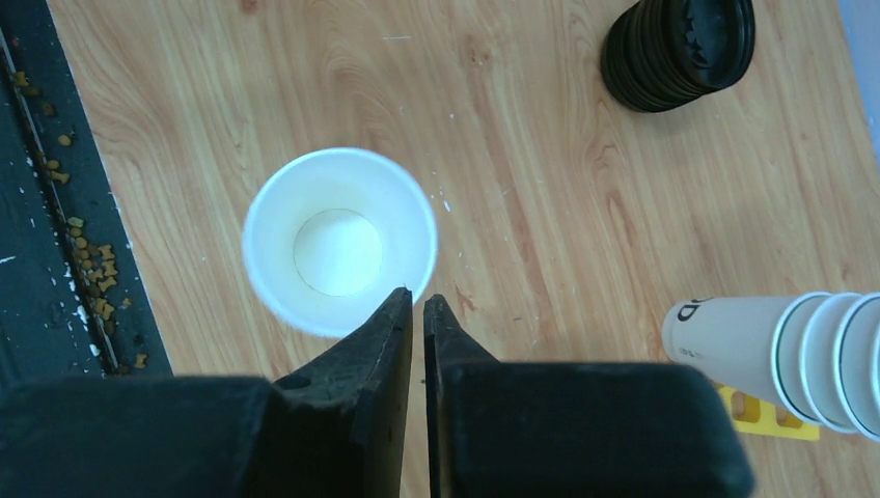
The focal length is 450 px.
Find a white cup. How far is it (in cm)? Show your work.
Location: (817, 363)
Endpoints: (825, 425), (830, 297)
Size in pixels = √((830 − 825)² + (425 − 297)²) = 128 px
True size ≈ 7.9 cm
Depth = focal length × true size ÷ size in pixels = 450 × 7.9 ÷ 128 = 27.8 cm
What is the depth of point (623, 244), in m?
0.386
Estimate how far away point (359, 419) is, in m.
0.070
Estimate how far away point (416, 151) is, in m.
0.336
